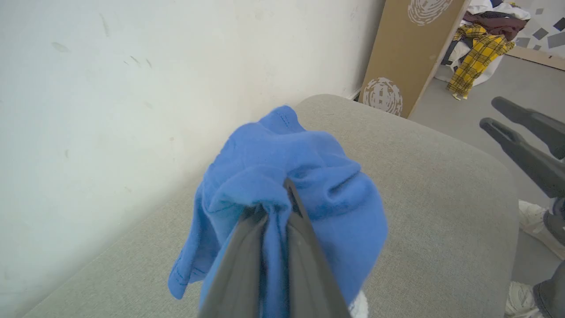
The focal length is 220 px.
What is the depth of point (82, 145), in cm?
34.3
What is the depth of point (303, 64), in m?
0.68
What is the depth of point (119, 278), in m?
0.30
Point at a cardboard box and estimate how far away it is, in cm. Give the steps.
Position in the image: (418, 25)
Edge pixels: (375, 38), (440, 60)
Size in the image = sqrt((440 - 375)^2 + (60 - 38)^2) = 69 px
Physical size: about 25.7 cm
Depth = focal length * physical size / size in the image = 220 * 25.7 / 69 = 81.9 cm
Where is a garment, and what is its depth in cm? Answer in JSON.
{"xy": [491, 45], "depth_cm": 140.3}
